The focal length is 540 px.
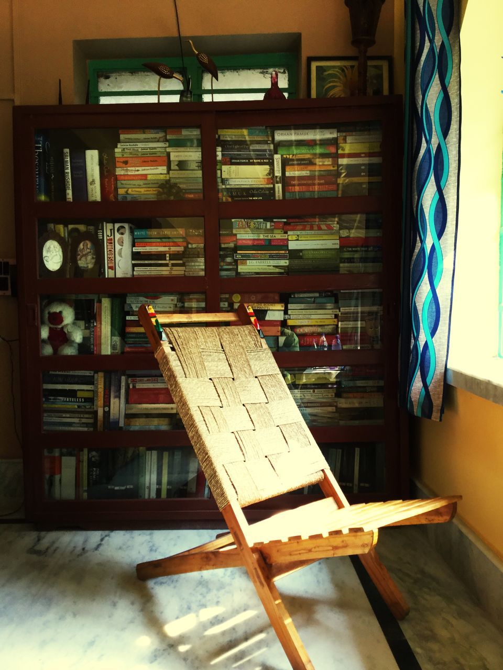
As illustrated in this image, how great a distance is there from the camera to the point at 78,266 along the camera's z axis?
2.29 m

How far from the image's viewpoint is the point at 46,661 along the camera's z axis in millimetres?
1466

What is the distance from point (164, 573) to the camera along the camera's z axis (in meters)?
1.82

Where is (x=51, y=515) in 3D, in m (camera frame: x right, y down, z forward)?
(-0.84, 0.76, 2.28)

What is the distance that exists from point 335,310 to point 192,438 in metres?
0.95

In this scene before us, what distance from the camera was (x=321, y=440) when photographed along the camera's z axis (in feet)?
7.52

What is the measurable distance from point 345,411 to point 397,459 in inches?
11.5

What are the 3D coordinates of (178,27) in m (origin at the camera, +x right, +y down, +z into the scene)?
(-0.33, -1.38, 2.44)

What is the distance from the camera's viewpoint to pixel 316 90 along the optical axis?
2.40 meters

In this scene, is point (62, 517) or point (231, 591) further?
point (62, 517)

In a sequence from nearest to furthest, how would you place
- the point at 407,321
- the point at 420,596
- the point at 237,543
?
the point at 237,543
the point at 420,596
the point at 407,321

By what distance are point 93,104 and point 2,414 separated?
1.46 metres

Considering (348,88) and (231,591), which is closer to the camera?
(231,591)

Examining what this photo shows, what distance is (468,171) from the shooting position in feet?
6.52

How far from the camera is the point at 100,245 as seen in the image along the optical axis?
2.29 m

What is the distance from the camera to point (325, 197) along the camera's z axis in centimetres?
226

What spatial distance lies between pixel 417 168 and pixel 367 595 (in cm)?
148

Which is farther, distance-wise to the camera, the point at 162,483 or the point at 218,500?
the point at 162,483

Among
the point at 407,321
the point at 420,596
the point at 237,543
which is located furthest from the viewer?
the point at 407,321

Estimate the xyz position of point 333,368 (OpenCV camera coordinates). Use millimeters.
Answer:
(351, 142, 2318)

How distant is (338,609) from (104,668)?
71 centimetres

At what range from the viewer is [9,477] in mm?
2553

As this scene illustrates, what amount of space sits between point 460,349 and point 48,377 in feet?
5.47
